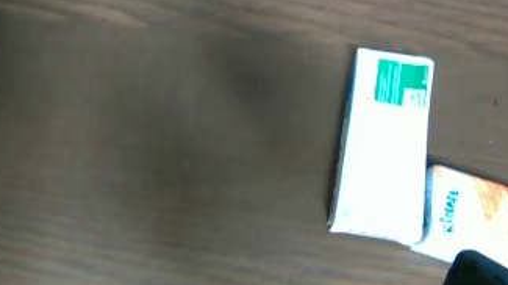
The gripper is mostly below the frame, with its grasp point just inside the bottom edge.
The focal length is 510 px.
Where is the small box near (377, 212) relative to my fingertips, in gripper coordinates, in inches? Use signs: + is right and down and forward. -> 4.0, 4.8, 6.7
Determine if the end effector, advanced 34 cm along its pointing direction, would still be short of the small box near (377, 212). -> No
